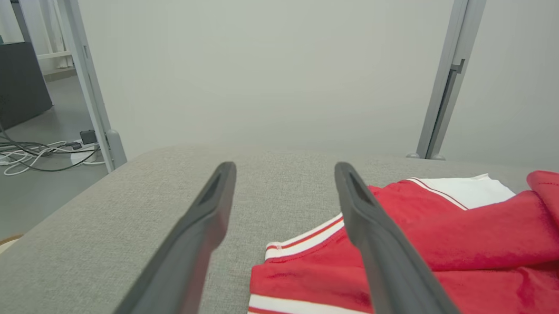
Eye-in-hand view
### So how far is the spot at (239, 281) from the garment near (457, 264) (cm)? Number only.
18.5

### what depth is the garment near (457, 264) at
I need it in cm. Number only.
20.6

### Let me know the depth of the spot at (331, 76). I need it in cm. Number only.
65.9

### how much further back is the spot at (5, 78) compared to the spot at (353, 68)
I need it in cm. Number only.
78.4

